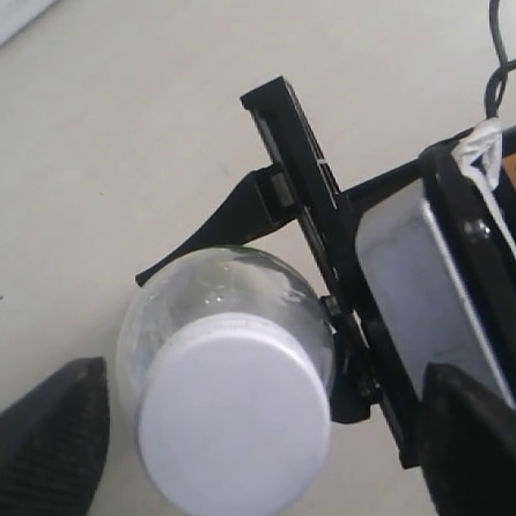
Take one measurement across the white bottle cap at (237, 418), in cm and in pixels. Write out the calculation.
Real size ≈ 3.5 cm
Edge pixels: (141, 408), (329, 429)
Size in the image = sqrt((329 - 141)^2 + (429 - 408)^2) = 189 px
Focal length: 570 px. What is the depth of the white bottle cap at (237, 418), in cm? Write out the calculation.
Distance = focal length * real size / size in the image = 570 * 3.5 / 189 = 10.6 cm
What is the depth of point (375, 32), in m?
0.356
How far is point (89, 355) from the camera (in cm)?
31.6
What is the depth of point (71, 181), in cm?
31.9
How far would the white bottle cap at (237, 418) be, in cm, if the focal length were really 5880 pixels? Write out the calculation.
Distance = focal length * real size / size in the image = 5880 * 3.5 / 189 = 108.9 cm
